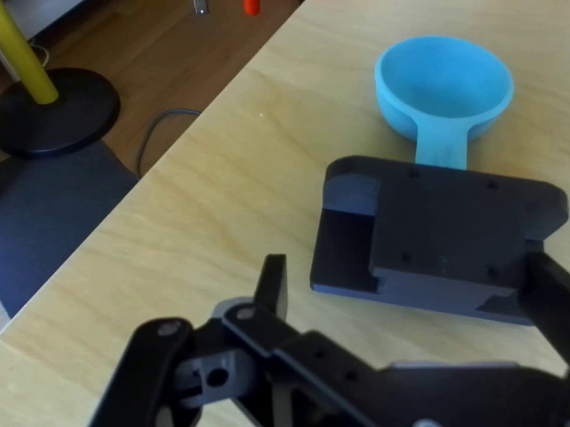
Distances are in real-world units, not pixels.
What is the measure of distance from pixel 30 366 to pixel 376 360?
136mm

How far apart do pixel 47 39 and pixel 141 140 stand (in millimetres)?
595

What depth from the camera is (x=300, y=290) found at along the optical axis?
0.191 metres

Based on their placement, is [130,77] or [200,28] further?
[200,28]

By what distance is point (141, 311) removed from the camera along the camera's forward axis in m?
0.190

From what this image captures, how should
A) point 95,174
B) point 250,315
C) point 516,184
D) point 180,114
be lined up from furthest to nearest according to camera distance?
point 180,114
point 95,174
point 516,184
point 250,315

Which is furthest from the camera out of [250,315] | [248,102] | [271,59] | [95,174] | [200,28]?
[200,28]

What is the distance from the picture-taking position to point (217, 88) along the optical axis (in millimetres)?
1365

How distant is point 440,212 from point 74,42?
64.87 inches

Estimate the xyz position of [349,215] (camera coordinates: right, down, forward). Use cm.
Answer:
(2.8, 0.1, 18.8)

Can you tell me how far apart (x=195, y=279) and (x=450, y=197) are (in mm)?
114

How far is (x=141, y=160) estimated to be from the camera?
1.223 m

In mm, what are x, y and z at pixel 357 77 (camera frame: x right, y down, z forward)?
(45, -84, 268)

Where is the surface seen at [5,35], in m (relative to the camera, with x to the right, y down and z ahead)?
(-0.659, -0.423, 1.100)

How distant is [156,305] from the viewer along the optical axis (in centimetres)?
19.1

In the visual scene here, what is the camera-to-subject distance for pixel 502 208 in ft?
0.504

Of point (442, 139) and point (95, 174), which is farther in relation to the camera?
point (95, 174)

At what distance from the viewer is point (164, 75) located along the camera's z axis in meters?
1.409

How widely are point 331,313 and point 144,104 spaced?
1.289 m

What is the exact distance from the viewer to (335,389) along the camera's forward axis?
0.264 feet

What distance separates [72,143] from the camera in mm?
1214

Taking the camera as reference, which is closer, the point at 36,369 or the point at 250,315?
the point at 250,315

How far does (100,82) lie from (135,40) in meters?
0.264
